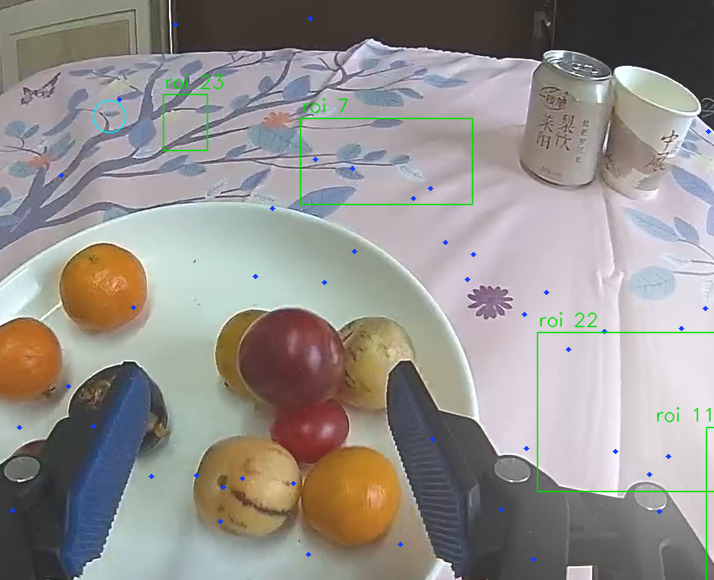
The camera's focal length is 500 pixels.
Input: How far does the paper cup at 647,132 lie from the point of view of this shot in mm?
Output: 301
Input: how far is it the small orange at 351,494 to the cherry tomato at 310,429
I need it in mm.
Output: 33
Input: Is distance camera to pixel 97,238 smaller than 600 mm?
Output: Yes
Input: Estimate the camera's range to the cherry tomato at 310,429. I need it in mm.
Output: 186
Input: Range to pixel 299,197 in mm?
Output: 343
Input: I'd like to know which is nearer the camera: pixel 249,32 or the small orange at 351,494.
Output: small orange at 351,494
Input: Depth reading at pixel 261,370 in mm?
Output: 174
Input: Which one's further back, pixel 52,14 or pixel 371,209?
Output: pixel 52,14
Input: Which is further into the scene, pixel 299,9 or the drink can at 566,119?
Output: pixel 299,9
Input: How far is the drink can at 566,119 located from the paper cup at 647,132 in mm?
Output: 63
